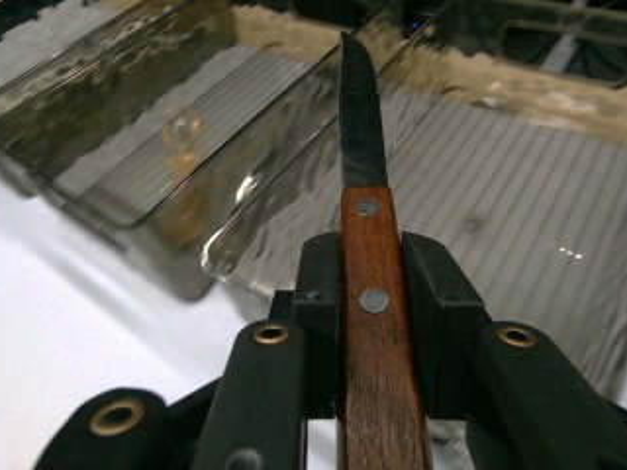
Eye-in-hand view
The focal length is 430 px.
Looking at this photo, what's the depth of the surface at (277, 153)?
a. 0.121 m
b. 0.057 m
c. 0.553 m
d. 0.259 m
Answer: d. 0.259 m
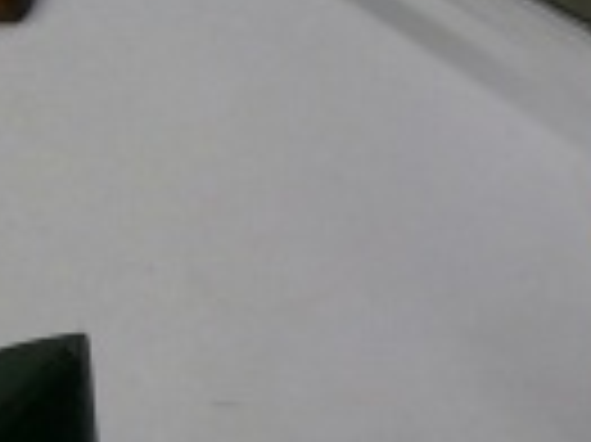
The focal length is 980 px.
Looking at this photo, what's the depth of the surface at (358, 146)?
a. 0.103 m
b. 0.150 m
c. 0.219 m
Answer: c. 0.219 m
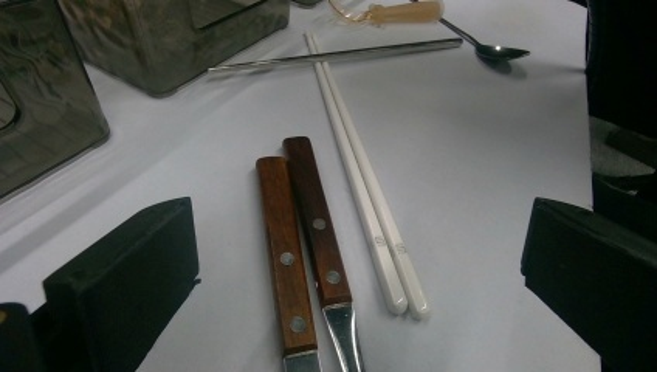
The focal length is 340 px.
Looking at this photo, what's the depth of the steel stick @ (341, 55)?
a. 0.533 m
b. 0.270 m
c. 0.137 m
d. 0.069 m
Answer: b. 0.270 m
